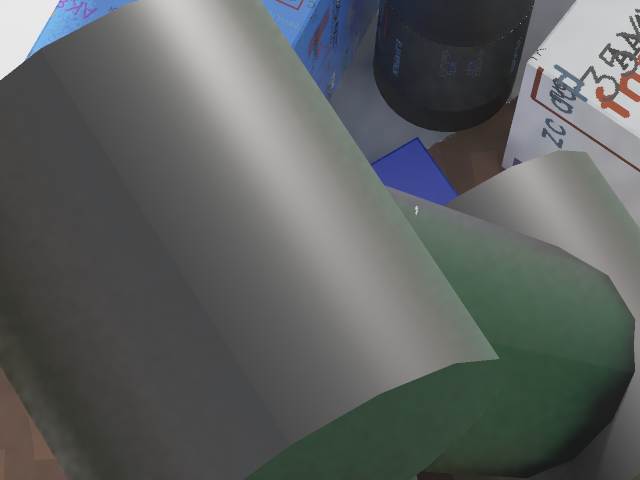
i need the depth for the surface at <334, 212>
Answer in inches. Return JSON.
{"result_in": 15.8}

From this vantage point, how far off is the surface at <48, 8>? Answer in inches. Return JSON.
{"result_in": 31.7}

Guess how far the surface at <258, 407> is from the lens. Answer in inches. Return JSON.
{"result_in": 15.1}

